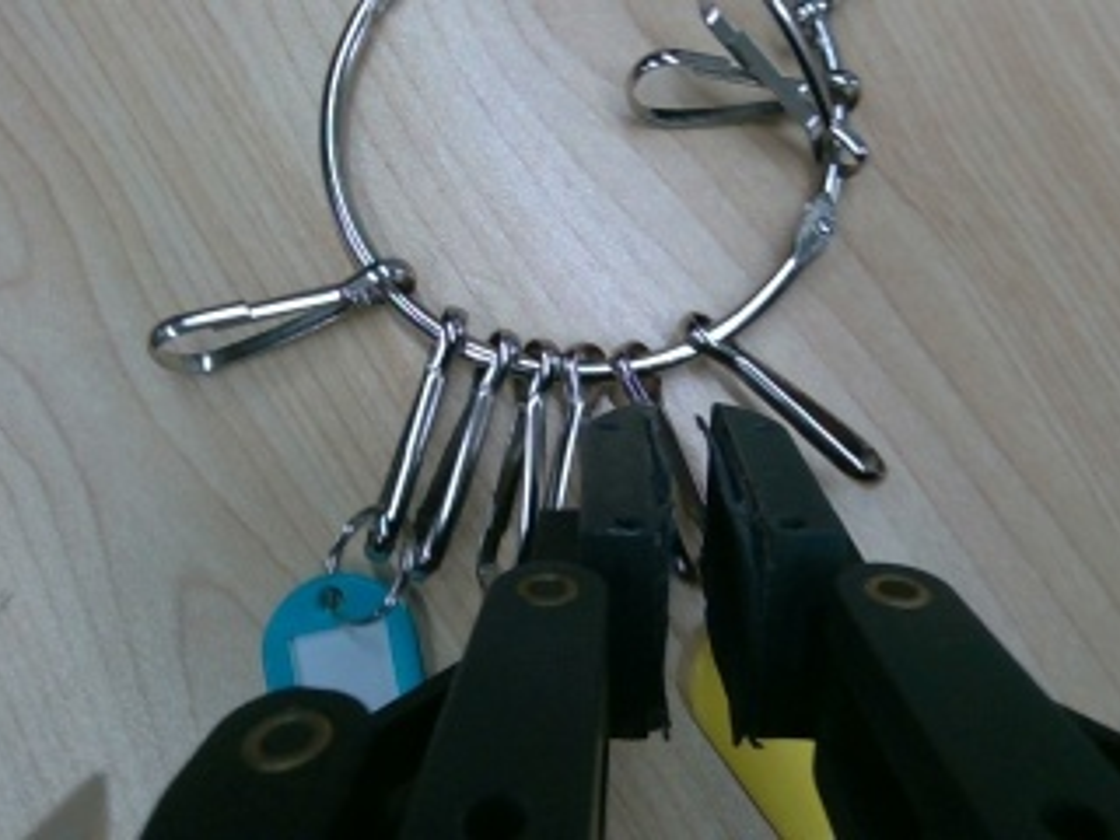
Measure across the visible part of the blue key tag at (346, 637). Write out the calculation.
True span ≈ 2.1 cm
Opposite edges: (271, 622), (418, 653)
Apparent span = √((418 − 271)² + (653 − 622)²) = 150 px
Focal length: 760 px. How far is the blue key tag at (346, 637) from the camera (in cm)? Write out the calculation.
Distance = focal length × true span / apparent span = 760 × 2.1 / 150 = 10.6 cm
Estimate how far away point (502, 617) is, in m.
0.066
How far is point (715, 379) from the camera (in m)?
0.123
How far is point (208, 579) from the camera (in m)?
0.110
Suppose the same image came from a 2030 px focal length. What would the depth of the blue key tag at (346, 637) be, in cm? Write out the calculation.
Distance = focal length × true span / apparent span = 2030 × 2.1 / 150 = 28.4 cm
